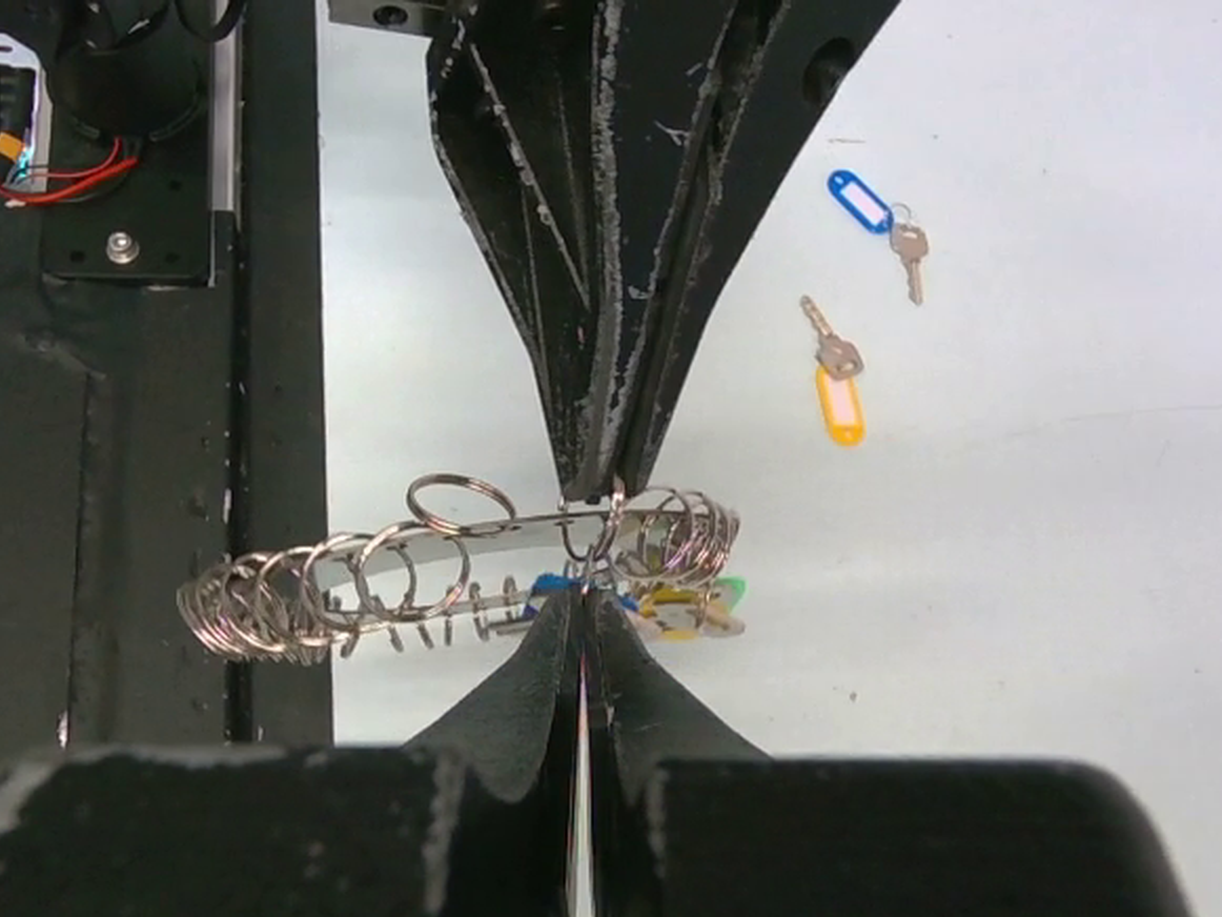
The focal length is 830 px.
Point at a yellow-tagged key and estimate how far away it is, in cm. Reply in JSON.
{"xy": [840, 398], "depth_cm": 45.2}
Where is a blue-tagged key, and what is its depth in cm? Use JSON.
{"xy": [848, 190], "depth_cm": 49.3}
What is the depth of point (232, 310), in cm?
38.9
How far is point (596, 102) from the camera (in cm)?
11.3
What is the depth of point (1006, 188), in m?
0.52
